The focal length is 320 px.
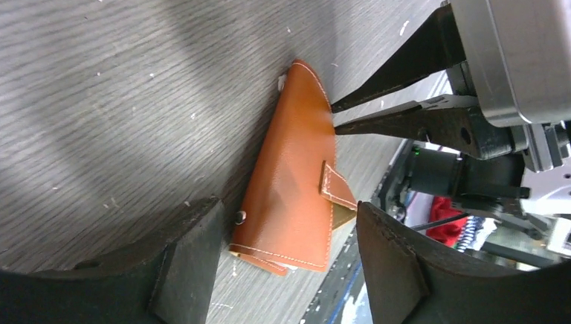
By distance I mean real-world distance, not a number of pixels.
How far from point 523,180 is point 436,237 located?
0.48 m

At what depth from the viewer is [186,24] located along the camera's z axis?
0.12 metres

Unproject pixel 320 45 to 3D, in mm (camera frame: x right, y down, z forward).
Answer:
(22, -73, 202)

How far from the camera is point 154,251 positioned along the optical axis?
85 mm

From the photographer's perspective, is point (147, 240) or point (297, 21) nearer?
point (147, 240)

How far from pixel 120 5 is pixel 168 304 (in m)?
0.09

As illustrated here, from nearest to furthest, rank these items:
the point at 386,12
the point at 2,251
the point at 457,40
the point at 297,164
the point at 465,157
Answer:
the point at 2,251 → the point at 457,40 → the point at 297,164 → the point at 386,12 → the point at 465,157

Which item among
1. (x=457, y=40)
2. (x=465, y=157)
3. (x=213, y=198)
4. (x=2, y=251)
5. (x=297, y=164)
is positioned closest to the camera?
(x=2, y=251)

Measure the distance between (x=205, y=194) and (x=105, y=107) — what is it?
57mm

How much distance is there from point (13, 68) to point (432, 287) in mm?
111

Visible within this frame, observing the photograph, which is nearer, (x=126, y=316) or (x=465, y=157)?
(x=126, y=316)

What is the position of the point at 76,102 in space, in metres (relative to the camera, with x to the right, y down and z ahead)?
(-0.060, -0.017, 0.094)

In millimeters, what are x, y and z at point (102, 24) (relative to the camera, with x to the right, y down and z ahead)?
(-54, -40, 96)

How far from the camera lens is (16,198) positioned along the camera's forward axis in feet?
0.28

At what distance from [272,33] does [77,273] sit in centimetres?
13.5

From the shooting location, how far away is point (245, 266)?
181 millimetres

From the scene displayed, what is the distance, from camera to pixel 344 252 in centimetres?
32.1

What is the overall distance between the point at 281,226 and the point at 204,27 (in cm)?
9.6

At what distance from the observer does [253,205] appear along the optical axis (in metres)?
0.15

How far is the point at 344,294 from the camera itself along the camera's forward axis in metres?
0.34

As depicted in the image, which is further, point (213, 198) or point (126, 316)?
point (213, 198)

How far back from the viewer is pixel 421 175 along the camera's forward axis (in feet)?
1.40

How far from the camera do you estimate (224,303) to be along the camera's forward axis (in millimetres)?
170
